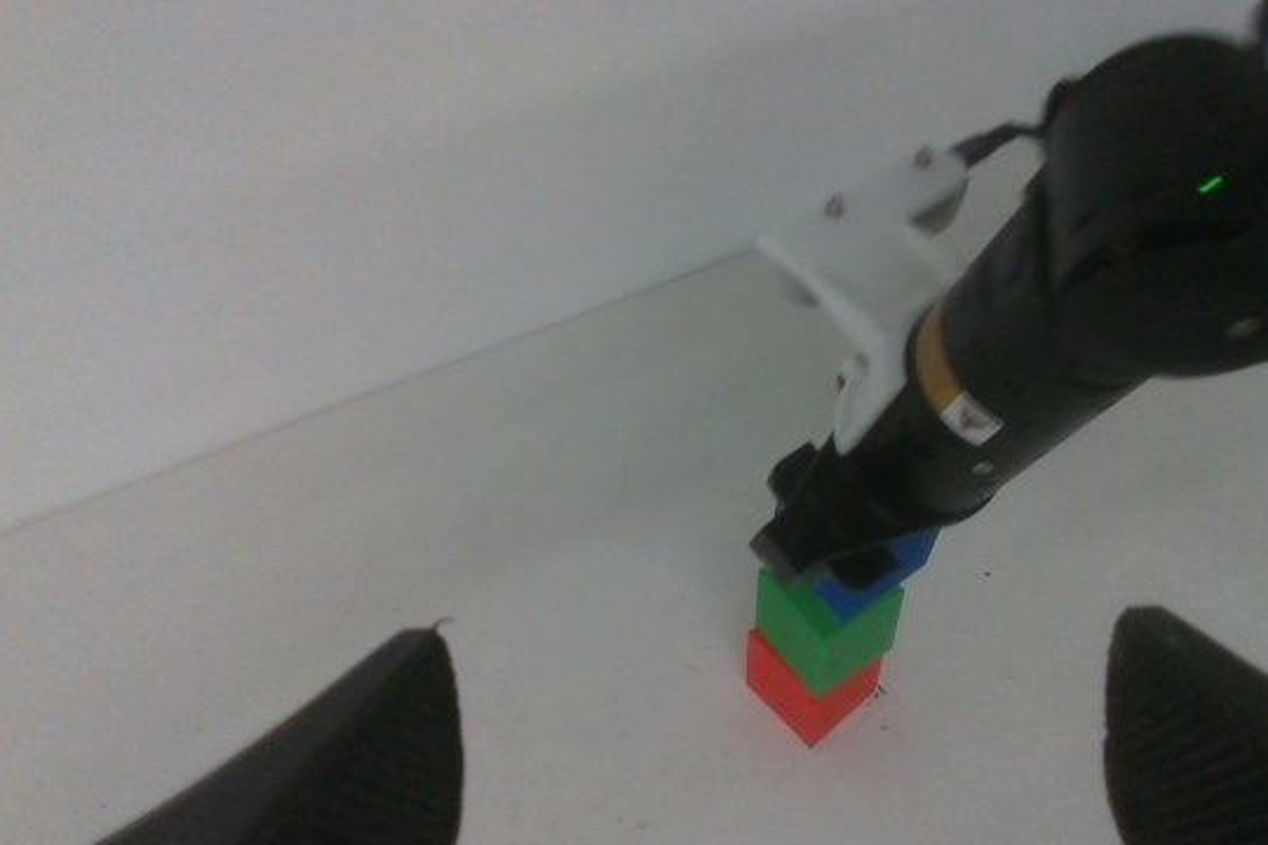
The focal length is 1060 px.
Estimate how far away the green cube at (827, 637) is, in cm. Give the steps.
Actual size ≈ 6.6 cm
Endpoints: (759, 629), (890, 646)
Apparent size = √((890 - 759)² + (646 - 629)²) = 132 px
Distance = focal length × actual size / apparent size = 1060 × 6.6 / 132 = 53.0 cm
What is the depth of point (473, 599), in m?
0.61
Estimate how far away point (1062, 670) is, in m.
0.57
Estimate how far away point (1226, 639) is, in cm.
58.7
